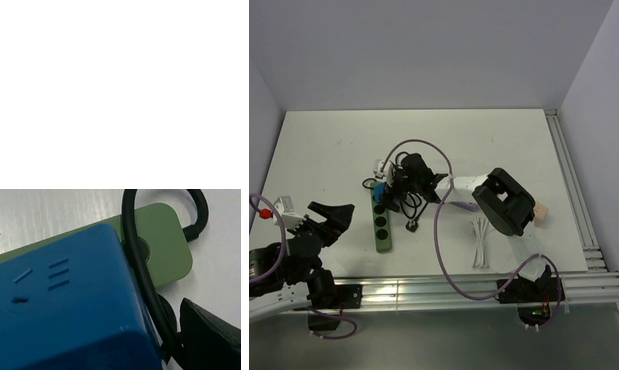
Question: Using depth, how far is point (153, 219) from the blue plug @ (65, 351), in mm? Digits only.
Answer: 109

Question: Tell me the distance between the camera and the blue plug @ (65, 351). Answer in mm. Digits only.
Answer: 73

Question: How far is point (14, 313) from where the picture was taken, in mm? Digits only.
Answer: 89

